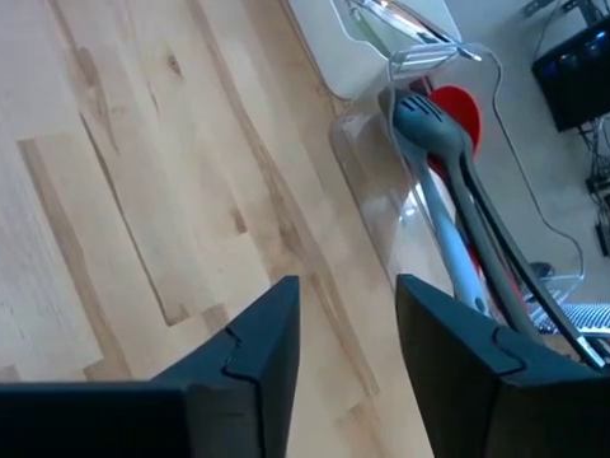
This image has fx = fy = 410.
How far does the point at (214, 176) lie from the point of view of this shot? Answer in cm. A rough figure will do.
roughly 34cm
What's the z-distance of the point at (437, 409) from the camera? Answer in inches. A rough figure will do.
roughly 3in
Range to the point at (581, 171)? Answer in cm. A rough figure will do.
roughly 249cm
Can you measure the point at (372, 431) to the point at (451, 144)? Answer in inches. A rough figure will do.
roughly 10in
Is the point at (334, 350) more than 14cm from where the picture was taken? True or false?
true
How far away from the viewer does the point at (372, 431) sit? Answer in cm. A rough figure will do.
roughly 36cm
